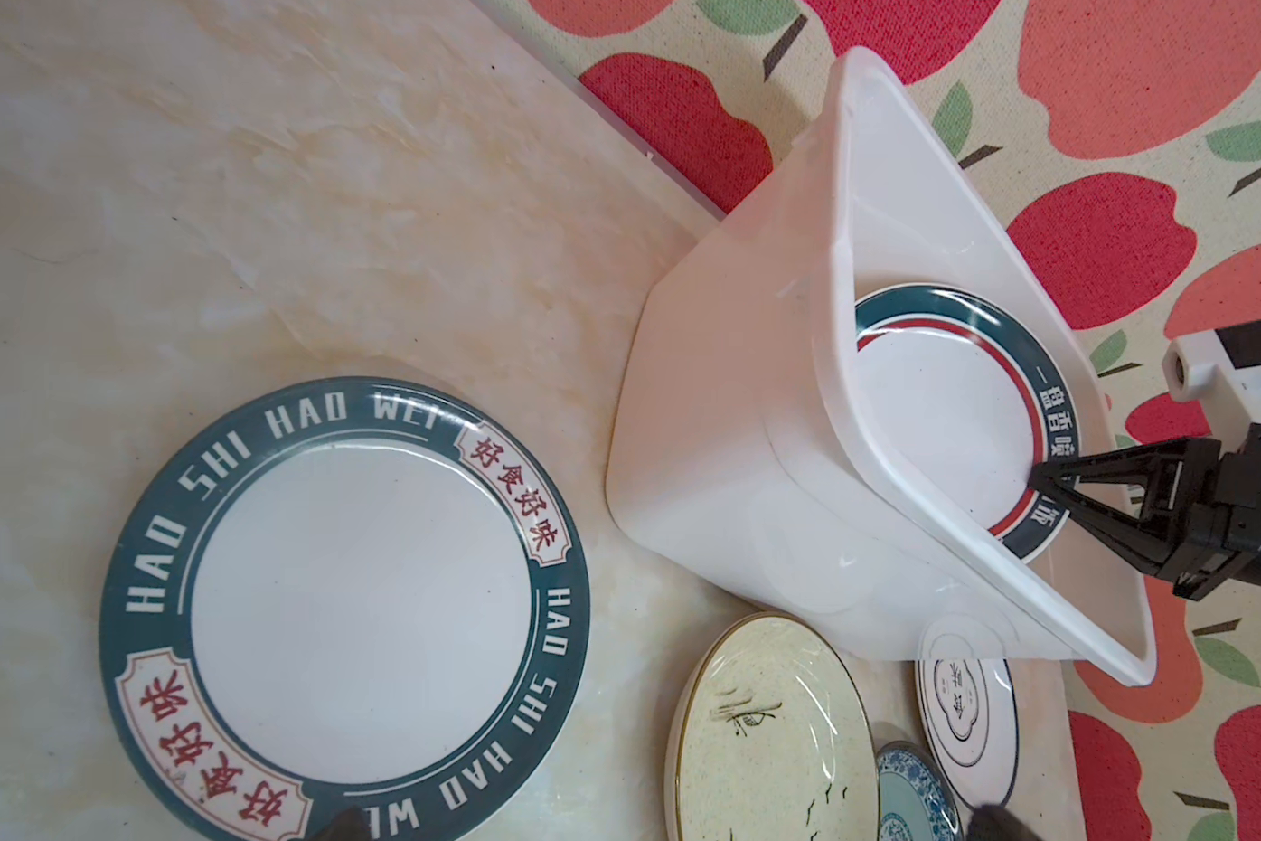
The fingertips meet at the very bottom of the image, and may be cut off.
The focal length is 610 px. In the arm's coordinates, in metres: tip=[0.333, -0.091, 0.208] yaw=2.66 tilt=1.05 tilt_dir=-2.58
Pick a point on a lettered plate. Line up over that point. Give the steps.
Lettered plate: pixel (355, 603)
Where the gripper would land: (343, 783)
Error right in the image ≈ -0.006 m
Error up in the image ≈ 0.063 m
Image right, in the arm's axes = (cos(yaw), sin(yaw)) = (cos(2.66), sin(2.66)) = (-0.886, 0.463)
Image up, in the arm's axes = (-sin(yaw), cos(yaw)) = (-0.463, -0.886)
Move = error right * image right + error up * image up = -0.006 * (-0.886, 0.463) + 0.063 * (-0.463, -0.886) = (-0.024, -0.059) m
Target = tip + move = (0.333, -0.091) + (-0.024, -0.059) = (0.309, -0.150) m
Length of the move = sqrt((-0.024)^2 + (-0.059)^2) = 0.064 m
Already lined up (within 0.02 m)? 0.064 >= 0.02, so no
